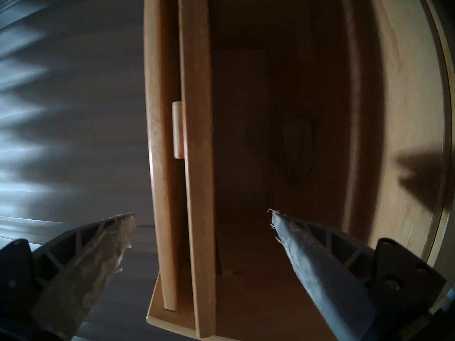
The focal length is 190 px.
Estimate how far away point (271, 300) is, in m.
0.20
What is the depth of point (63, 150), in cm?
99.0
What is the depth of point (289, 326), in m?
0.16
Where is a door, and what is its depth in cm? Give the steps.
Location: (196, 160)
Edge pixels: (184, 152), (213, 151)
Size in pixels = √((213 − 184)² + (152 − 151)²) = 29 px
Real size ≈ 1.9 cm
Depth = focal length × real size / size in pixels = 190 × 1.9 / 29 = 12.4 cm
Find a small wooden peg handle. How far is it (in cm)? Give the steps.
Location: (177, 129)
Edge pixels: (177, 101), (178, 159)
Size in pixels = √((178 − 177)² + (159 − 101)²) = 58 px
Real size ≈ 4.1 cm
Depth = focal length × real size / size in pixels = 190 × 4.1 / 58 = 13.4 cm
